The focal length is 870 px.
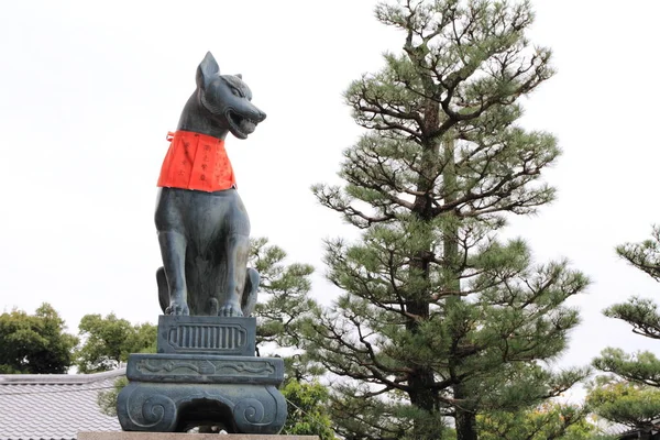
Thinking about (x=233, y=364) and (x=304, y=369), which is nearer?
(x=233, y=364)

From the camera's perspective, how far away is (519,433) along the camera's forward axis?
11109mm

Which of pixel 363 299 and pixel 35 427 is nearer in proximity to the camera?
pixel 363 299

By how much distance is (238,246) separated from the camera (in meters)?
4.48

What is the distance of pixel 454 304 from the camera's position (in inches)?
412

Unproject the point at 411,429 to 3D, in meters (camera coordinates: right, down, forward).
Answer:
(1.04, 2.65, 11.02)

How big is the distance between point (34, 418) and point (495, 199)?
29.4 feet

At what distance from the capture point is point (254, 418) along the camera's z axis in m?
3.96

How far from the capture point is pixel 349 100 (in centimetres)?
1157

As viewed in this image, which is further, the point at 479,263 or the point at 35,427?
the point at 35,427

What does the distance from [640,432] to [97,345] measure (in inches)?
625

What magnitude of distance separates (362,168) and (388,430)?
348 centimetres

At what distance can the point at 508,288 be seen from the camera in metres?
10.9

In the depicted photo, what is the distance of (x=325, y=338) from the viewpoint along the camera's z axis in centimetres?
1151

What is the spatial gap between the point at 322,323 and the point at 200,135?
707cm

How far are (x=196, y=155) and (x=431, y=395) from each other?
7.51 meters

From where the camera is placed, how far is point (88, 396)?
16719 millimetres

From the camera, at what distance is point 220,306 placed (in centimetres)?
452

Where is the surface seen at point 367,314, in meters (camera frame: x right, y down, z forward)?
(0.50, 1.23, 11.37)

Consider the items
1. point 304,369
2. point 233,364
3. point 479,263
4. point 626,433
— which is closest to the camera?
point 233,364

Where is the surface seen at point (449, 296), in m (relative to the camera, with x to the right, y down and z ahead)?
(1.56, 1.00, 11.38)

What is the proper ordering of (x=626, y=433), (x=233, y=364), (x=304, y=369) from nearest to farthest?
(x=233, y=364)
(x=304, y=369)
(x=626, y=433)

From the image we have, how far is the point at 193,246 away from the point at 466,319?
20.9 feet
